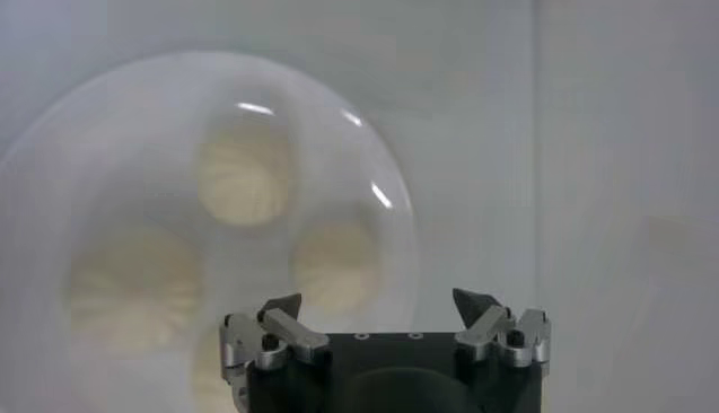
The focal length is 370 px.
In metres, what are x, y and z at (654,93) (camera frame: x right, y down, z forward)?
(0.325, -0.125, 0.405)

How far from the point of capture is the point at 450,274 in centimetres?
41.0

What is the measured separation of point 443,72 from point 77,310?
1.309 ft

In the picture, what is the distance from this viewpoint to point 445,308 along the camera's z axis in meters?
0.40

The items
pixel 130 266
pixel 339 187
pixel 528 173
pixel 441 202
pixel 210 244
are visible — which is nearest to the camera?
pixel 130 266

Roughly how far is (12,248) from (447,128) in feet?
1.25

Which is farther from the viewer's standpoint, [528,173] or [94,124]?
[528,173]

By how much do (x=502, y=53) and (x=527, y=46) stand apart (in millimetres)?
55

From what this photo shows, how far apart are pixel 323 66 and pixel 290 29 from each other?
41 mm

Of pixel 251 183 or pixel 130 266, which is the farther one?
pixel 251 183

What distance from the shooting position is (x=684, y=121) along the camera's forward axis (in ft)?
1.25

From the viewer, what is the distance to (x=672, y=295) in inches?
14.82

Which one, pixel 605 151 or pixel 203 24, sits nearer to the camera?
pixel 203 24

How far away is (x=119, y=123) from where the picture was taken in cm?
25.1

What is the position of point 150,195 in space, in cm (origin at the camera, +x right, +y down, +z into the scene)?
(-14.9, -0.8, 26.6)

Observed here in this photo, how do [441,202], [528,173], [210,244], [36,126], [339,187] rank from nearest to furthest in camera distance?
[36,126]
[210,244]
[339,187]
[441,202]
[528,173]

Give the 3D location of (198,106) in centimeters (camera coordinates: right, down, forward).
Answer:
(-12.0, -7.4, 27.8)

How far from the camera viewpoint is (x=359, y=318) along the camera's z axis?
34.2 cm

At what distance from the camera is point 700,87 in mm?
373

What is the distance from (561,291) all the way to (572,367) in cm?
9.2

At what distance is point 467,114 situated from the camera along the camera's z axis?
43.8 cm

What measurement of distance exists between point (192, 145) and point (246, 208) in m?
0.06

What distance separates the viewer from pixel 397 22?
396 mm
